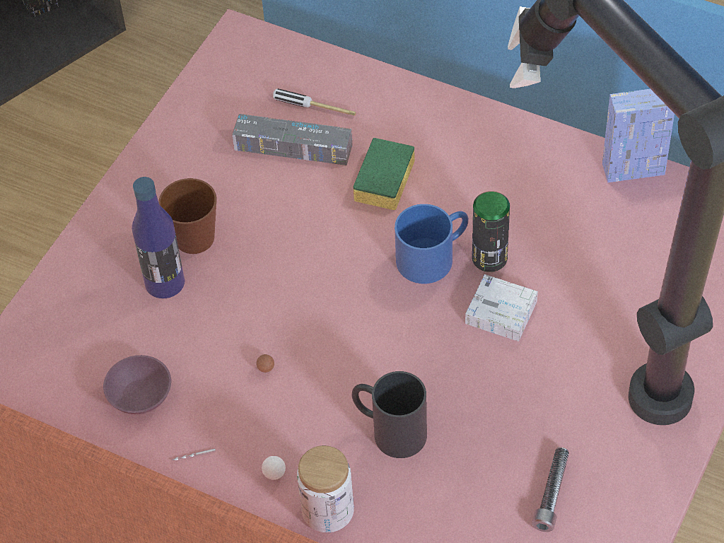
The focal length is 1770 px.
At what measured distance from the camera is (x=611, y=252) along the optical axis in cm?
264.7

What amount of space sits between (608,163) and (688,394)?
42.3 cm

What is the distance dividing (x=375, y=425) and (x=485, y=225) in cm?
34.0

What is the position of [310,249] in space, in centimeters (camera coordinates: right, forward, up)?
(-7.7, 267.3, 3.4)

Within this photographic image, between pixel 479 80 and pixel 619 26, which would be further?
pixel 479 80

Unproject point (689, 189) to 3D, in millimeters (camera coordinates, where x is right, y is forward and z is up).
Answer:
(384, 2077, 96)

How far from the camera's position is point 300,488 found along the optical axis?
232.3 centimetres

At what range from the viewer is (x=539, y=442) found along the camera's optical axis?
8.069 feet

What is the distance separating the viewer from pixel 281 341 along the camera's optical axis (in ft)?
8.449

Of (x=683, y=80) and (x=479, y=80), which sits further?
(x=479, y=80)

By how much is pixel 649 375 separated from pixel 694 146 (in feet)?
1.690

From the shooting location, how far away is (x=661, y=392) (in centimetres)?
243.0

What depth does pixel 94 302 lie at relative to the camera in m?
2.629

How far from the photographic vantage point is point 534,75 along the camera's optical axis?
2401 millimetres

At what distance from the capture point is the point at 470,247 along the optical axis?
104.87 inches

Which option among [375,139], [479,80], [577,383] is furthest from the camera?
[479,80]

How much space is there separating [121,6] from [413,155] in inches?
58.75

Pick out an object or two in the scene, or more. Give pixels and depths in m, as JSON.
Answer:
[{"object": "bottle", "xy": [156, 243], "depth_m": 2.521}, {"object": "jar", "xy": [325, 488], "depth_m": 2.292}]
